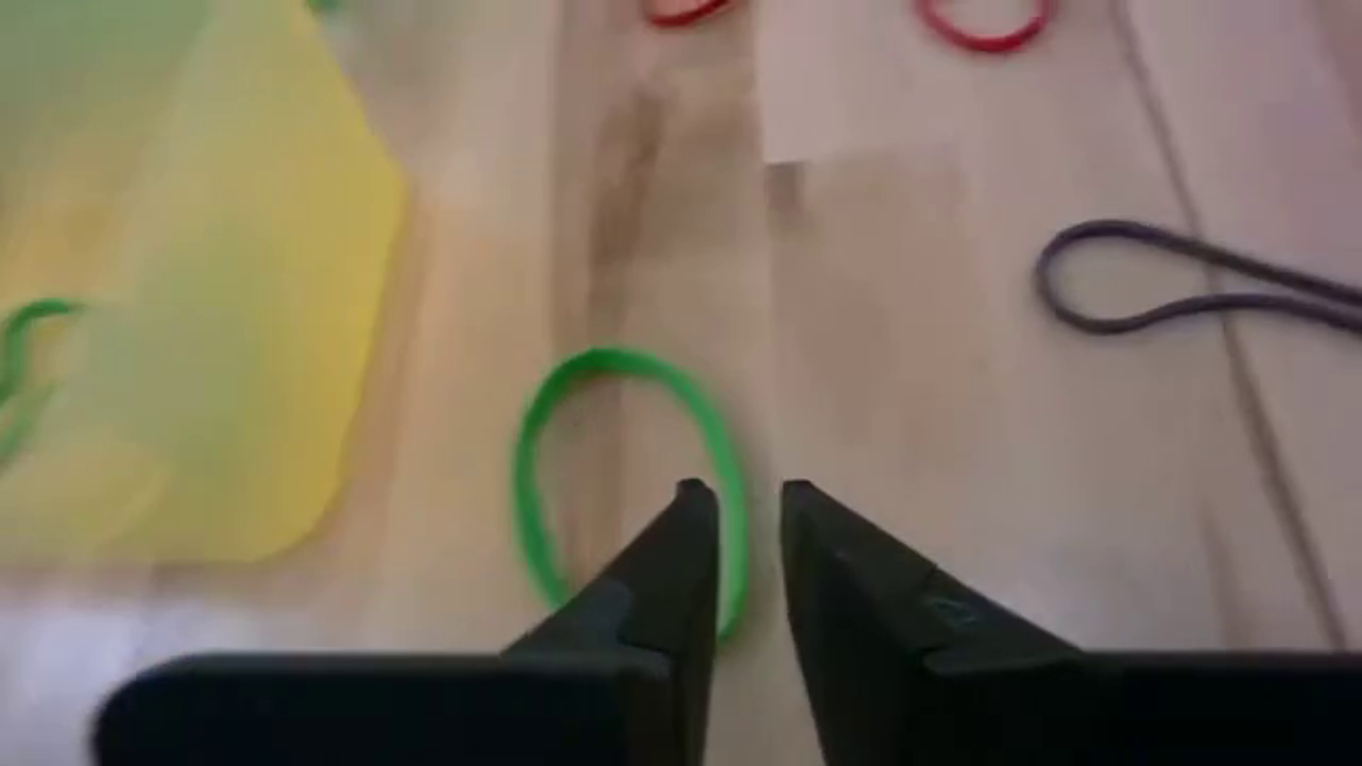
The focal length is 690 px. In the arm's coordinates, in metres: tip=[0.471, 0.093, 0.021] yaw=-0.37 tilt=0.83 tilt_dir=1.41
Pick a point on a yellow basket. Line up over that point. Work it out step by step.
Yellow basket: at (201, 184)
Spot straight below the gripper: (770, 546)
Error right in the image: about -0.086 m
Error up in the image: about 0.053 m
Image right, in the arm's axes = (cos(yaw), sin(yaw)) = (cos(-0.37), sin(-0.37)) = (0.932, -0.362)
Image up, in the arm's axes = (-sin(yaw), cos(yaw)) = (0.362, 0.932)
Move = error right * image right + error up * image up = -0.086 * (0.932, -0.362) + 0.053 * (0.362, 0.932) = (-0.061, 0.081) m
Target = tip + move = (0.471, 0.093) + (-0.061, 0.081) = (0.410, 0.174) m
Distance to move = sqrt((-0.061)^2 + 0.081^2) = 0.101 m
Lined up already (within 0.02 m)? 0.101 >= 0.02, so no
